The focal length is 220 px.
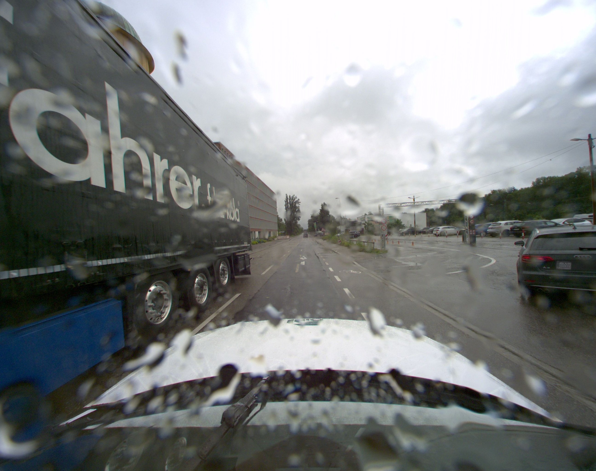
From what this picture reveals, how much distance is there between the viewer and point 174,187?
11.9 feet

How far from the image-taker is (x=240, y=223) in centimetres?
742

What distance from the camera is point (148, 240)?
2.89 meters

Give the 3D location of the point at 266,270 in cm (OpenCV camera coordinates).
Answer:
(-146, 147, 911)

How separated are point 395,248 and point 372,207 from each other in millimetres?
3446

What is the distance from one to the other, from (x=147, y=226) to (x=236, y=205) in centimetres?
436

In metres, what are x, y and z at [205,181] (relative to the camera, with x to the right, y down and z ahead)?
(-2.15, -1.16, 4.95)

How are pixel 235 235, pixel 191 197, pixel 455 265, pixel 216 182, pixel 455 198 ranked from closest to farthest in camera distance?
1. pixel 191 197
2. pixel 216 182
3. pixel 235 235
4. pixel 455 265
5. pixel 455 198

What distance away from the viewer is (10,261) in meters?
1.58

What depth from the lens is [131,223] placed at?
278 cm

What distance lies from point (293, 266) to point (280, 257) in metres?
4.48

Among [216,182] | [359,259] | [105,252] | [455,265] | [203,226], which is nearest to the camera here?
[105,252]

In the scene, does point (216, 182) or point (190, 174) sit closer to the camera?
point (190, 174)

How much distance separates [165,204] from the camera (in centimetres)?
335

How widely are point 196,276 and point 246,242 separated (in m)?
3.97

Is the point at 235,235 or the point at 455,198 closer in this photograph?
the point at 235,235

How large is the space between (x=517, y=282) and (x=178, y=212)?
641cm

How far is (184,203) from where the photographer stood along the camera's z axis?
3.92 m

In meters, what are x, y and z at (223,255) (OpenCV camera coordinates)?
(-1.96, 0.52, 5.55)

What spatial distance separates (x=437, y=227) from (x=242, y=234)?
35.3 metres

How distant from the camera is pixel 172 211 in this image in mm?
3647

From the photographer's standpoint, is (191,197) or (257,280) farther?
(257,280)

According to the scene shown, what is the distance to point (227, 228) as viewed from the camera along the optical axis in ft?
20.6
